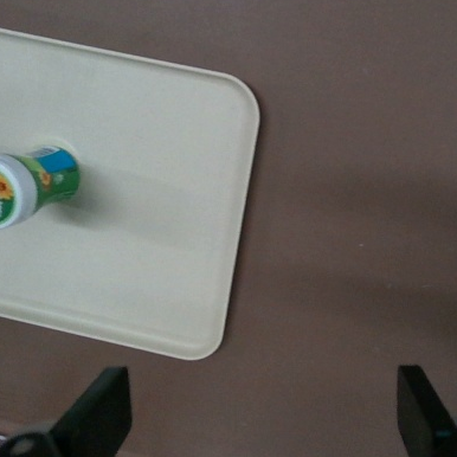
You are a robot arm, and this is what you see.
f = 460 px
Does the gum bottle seen at (12,188) lie on the left-hand or right-hand side of the gripper? Answer: Left
how far do the fingers have to go forward to get to the tray seen at (159,283)
Measure in centimeters. Answer: Approx. 27 cm
Is it a move to the right to line the TCP up with the tray seen at (159,283)? Answer: No
Say the depth of the gum bottle seen at (12,188). Measure in centimeters. Answer: Approx. 33 cm
Based on the wrist camera, what up or down move of the end effector aligns it with the gum bottle seen at (12,188) in centimeters? Answer: Up by 5 cm
